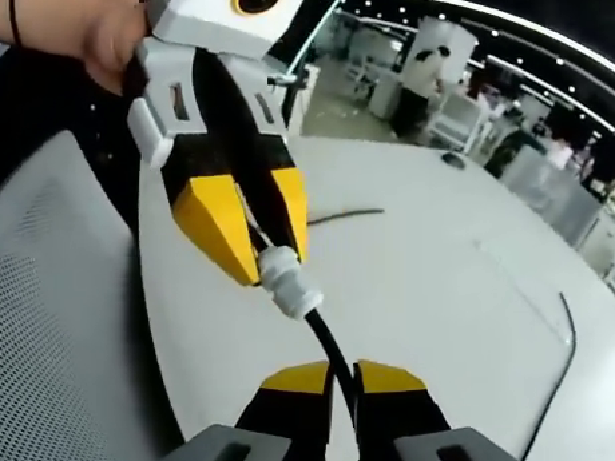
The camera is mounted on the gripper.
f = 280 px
Q1. From the camera's point of view, is the gland @ (290, 281) more than 20 centimetres away?
A1. no

Q2. Can you tell how far pixel (563, 313) is from the camera in centimeters?
A2. Close to 40.4 centimetres.

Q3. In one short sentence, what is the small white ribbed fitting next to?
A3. The white fitting is next to the yellow tips of the upper gripper.

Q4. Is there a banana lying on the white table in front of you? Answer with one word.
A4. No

Q5. What distance is pixel (544, 198) from the camera at in centimeters?
A5. Approximately 81.4 centimetres.

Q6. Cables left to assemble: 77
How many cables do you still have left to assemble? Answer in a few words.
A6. 77 cables

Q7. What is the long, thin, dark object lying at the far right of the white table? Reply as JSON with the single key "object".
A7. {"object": "cable"}

